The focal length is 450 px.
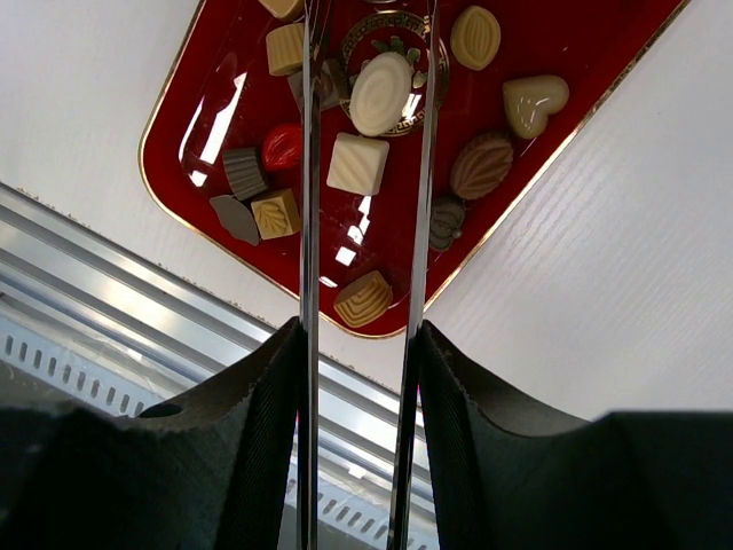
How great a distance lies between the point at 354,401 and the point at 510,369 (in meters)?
0.100

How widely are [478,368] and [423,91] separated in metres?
0.152

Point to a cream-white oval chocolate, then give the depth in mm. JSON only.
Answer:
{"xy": [381, 92], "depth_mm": 203}

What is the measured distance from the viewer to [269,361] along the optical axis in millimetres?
105

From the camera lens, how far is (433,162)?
8.70 inches

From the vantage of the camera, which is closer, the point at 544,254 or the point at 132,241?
the point at 544,254

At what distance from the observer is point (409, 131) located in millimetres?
218

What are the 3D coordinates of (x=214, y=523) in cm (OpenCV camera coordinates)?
(-2.2, 3.6, 6.4)

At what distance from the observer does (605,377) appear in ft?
0.850

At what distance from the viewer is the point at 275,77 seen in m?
0.218

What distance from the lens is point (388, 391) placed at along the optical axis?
28.4cm

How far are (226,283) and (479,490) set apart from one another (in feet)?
0.761

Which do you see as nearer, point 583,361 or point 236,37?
point 236,37

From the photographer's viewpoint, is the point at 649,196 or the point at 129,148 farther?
the point at 129,148

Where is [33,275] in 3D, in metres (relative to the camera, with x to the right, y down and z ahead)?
(-0.216, 0.001, 0.286)

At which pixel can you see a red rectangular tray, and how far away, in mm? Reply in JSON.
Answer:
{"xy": [584, 46], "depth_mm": 196}

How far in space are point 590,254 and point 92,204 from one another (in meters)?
0.282

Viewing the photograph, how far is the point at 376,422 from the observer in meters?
0.294

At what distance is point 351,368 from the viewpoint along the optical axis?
0.923 feet
